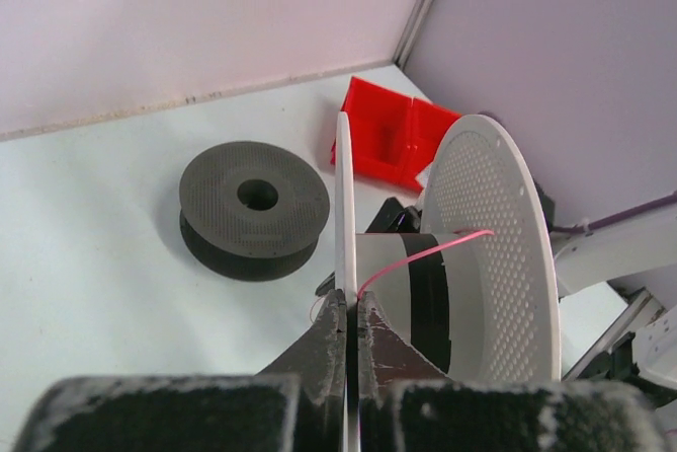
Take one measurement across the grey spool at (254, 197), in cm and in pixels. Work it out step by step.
Actual size ≈ 20.2 cm
Opposite edges: (254, 142), (254, 280)
Size in pixels = 280 - 142 = 138 px
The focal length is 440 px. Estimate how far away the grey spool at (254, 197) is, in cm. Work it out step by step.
Depth = focal length * actual size / size in pixels = 440 * 20.2 / 138 = 64.4 cm
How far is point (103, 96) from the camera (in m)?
0.654
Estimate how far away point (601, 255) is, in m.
0.425
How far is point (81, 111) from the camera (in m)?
0.649
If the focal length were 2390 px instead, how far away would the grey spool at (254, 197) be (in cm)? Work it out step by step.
Depth = focal length * actual size / size in pixels = 2390 * 20.2 / 138 = 349.8 cm
